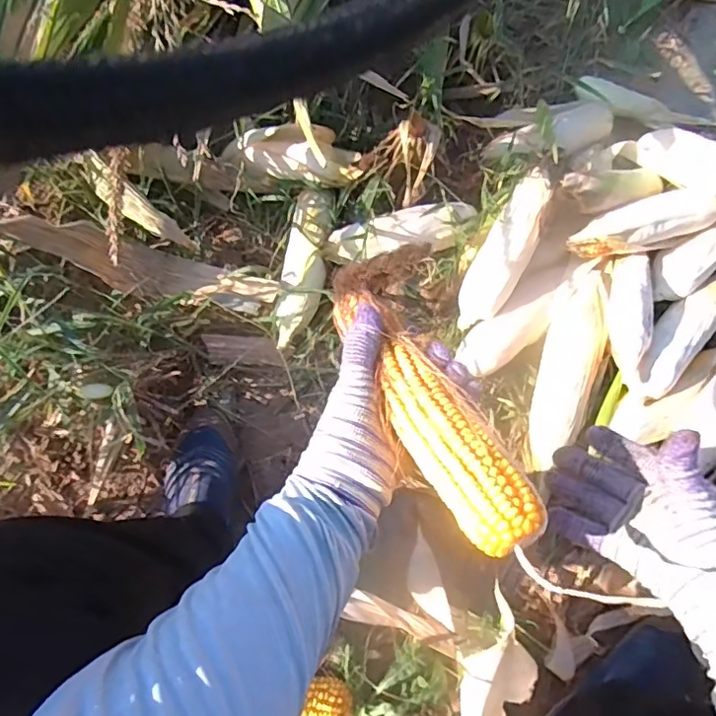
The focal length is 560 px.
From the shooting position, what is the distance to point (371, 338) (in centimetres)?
39.3

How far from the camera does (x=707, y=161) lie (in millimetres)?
704

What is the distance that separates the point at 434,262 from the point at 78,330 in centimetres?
45.0

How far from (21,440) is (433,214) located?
0.59 metres

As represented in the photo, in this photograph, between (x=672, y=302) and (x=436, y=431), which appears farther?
(x=672, y=302)

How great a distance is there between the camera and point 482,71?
806 mm

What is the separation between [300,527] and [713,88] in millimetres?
924

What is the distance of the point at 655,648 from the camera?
0.56 m

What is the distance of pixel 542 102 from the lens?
0.80 m

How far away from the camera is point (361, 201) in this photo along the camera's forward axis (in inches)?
29.42

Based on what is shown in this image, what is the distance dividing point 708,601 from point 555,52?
2.645ft

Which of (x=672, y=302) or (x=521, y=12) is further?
(x=521, y=12)

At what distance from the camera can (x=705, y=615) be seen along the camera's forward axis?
32.7cm

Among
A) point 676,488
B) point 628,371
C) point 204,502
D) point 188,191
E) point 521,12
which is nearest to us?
point 676,488

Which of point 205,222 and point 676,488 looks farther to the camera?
point 205,222

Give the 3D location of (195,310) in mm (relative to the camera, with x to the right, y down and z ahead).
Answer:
(-207, -61, 716)

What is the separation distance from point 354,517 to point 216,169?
530mm

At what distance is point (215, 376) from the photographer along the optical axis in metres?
0.73

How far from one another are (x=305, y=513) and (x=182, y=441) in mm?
386

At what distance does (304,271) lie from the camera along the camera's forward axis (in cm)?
73.3

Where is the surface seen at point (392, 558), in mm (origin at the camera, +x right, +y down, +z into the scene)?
(40, 238, 665)

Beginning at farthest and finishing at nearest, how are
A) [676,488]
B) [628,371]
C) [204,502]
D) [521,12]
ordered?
[521,12] → [628,371] → [204,502] → [676,488]

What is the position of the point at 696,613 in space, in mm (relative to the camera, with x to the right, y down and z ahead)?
(200, 151, 332)
